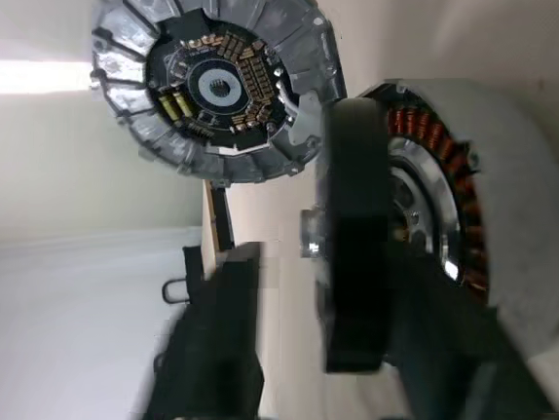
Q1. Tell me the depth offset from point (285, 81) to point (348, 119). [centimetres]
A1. roughly -4.9 cm

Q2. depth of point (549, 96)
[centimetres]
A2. roughly 9.4 cm

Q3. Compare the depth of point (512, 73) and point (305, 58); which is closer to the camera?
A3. point (512, 73)

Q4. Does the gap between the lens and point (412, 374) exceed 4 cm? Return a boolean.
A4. true

